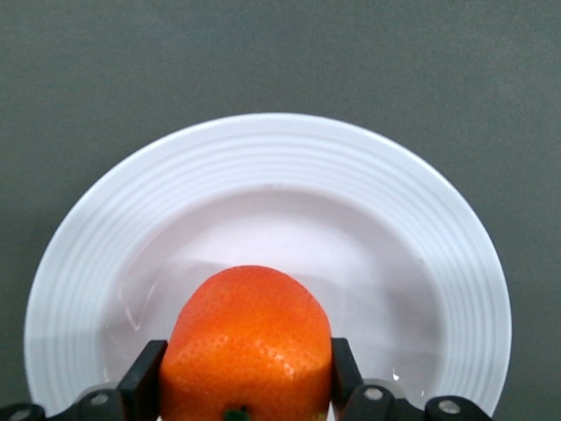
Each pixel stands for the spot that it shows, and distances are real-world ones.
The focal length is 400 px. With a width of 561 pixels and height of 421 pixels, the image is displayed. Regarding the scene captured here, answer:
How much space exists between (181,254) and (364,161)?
3.73 inches

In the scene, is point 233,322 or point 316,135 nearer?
point 233,322

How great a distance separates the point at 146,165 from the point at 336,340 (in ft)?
0.340

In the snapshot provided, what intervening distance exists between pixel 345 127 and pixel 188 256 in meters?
0.094

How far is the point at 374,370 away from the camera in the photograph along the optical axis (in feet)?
0.675

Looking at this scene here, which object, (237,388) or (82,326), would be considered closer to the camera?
(237,388)

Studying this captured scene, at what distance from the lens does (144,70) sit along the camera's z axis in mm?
187

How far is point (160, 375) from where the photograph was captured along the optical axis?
0.133 metres

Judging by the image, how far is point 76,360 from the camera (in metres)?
0.178

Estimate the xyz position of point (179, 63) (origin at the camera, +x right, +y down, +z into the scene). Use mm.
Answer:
(-47, -69, 188)

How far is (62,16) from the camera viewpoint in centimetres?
18.1

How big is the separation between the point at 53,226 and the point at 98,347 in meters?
0.064

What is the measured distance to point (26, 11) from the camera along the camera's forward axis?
0.179 meters

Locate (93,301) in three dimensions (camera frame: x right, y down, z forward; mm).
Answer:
(-84, 41, 175)

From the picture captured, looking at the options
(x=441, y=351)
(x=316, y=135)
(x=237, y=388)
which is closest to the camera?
(x=237, y=388)

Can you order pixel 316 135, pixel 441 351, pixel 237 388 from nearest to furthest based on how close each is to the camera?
pixel 237 388, pixel 316 135, pixel 441 351

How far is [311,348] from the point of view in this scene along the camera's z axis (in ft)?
0.437

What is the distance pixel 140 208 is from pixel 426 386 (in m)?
0.161

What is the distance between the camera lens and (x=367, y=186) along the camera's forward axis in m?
0.175

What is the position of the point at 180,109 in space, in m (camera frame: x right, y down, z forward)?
(-0.048, -0.048, 0.191)

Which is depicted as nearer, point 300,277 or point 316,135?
point 316,135

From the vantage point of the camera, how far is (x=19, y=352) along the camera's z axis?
0.206m

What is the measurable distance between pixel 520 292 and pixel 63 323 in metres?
0.234
